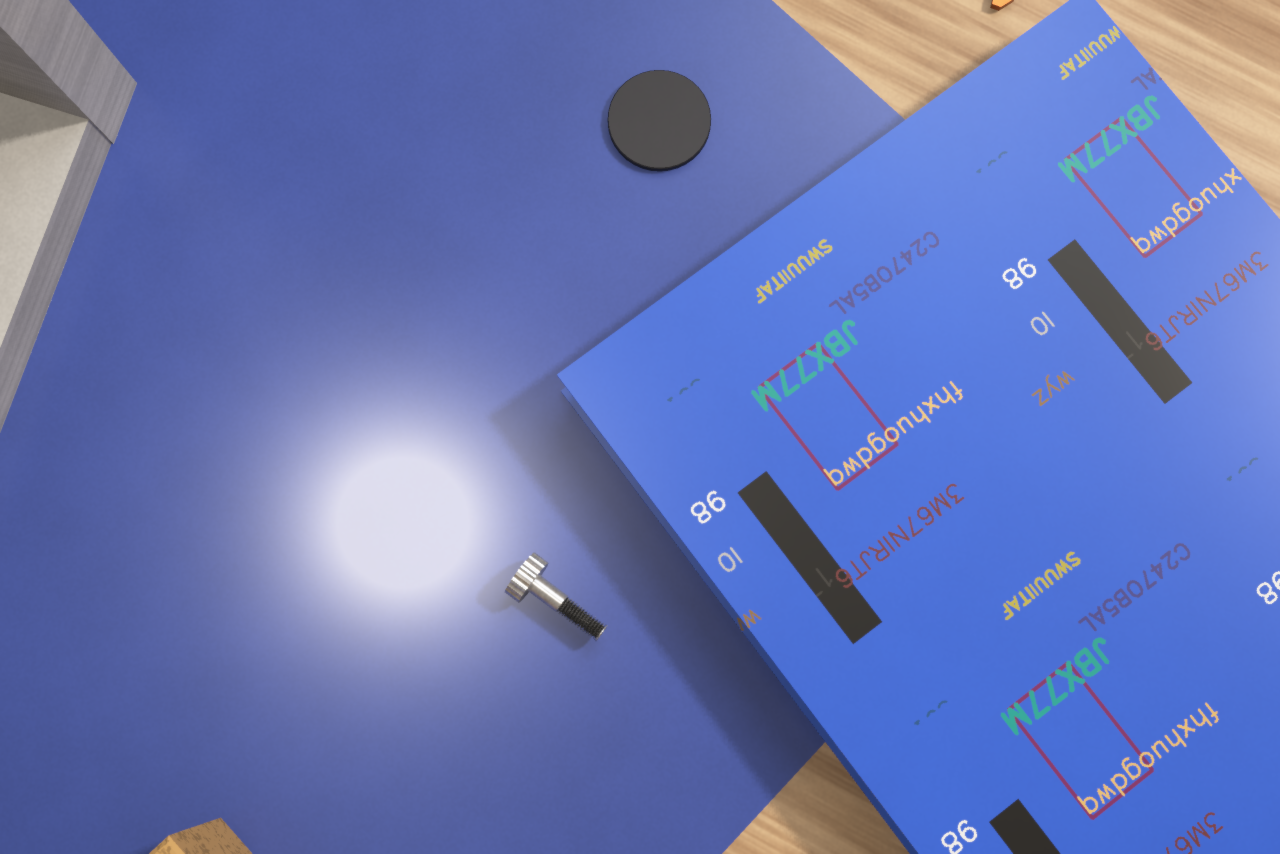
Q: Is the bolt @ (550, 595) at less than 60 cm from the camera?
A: yes
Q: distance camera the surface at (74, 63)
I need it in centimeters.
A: 29.3 cm
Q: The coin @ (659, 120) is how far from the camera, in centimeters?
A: 32.0 cm
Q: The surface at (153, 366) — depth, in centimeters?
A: 31.3 cm
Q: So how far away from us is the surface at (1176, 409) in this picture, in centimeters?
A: 29.5 cm
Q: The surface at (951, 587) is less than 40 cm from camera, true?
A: yes
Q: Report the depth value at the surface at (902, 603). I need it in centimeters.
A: 28.9 cm
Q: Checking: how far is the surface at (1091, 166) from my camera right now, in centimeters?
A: 30.2 cm
